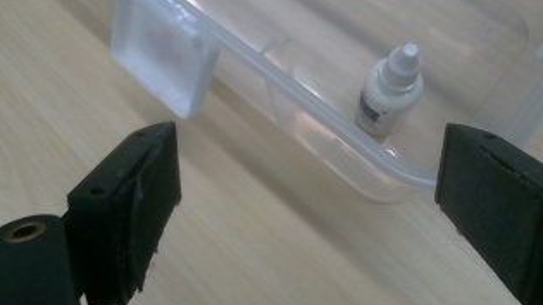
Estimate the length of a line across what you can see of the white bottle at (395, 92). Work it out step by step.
True span ≈ 2.7 cm
Endpoints: (369, 71), (411, 105)
Span in pixels = √((411 - 369)² + (105 - 71)²) = 54 px
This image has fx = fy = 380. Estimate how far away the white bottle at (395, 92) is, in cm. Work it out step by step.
Depth = focal length · true span / span in pixels = 380 · 2.7 / 54 = 19.0 cm
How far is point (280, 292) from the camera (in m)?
0.218
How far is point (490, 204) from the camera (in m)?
0.080
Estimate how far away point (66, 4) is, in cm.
30.1
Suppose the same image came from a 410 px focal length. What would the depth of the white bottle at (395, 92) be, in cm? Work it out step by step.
Depth = focal length · true span / span in pixels = 410 · 2.7 / 54 = 20.5 cm
